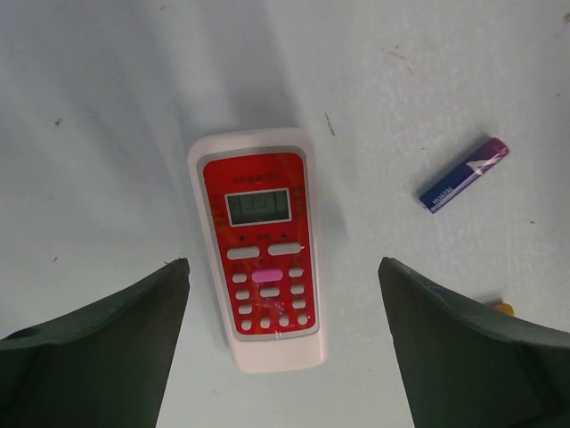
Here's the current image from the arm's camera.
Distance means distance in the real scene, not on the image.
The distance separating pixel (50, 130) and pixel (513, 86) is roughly 21 cm.
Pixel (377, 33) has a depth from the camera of 15 cm.
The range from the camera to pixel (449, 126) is 17 cm.
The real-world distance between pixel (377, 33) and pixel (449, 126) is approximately 6 cm.
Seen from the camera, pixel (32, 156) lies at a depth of 16 cm.
